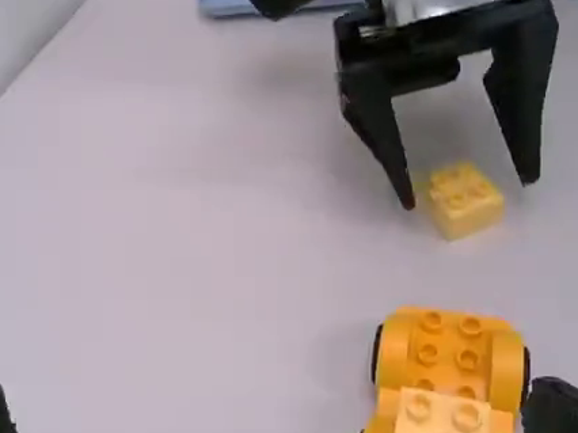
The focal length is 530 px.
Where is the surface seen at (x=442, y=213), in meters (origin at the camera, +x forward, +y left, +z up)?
(0.286, -0.082, 0.001)

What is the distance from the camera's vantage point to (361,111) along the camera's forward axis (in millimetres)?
265

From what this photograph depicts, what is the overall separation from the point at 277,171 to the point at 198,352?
5.34 inches

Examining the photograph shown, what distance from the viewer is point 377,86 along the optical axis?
0.263 m

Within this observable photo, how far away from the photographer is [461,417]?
0.187 m

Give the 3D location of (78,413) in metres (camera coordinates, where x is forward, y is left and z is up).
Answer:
(0.255, 0.104, -0.097)

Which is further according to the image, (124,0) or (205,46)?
(124,0)

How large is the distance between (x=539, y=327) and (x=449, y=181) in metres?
0.089

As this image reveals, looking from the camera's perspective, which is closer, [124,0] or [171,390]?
[171,390]

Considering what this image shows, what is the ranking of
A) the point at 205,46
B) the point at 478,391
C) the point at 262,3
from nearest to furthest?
1. the point at 478,391
2. the point at 262,3
3. the point at 205,46

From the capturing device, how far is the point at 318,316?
0.889 feet

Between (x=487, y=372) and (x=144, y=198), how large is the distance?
239 mm

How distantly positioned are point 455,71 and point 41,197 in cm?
29.1

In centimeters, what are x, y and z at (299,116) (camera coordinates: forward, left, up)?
(39.0, -0.7, 7.4)

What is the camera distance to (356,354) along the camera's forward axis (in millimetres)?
254

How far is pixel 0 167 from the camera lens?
41.1 centimetres

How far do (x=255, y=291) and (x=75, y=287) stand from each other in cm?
11.3

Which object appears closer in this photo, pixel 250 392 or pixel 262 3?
pixel 250 392

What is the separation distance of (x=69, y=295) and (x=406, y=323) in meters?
0.197

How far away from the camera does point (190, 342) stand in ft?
0.894

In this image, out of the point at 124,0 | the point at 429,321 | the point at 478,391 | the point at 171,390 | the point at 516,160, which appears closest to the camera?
the point at 478,391

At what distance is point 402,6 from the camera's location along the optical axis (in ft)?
0.705

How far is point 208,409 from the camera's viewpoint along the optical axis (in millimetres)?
247
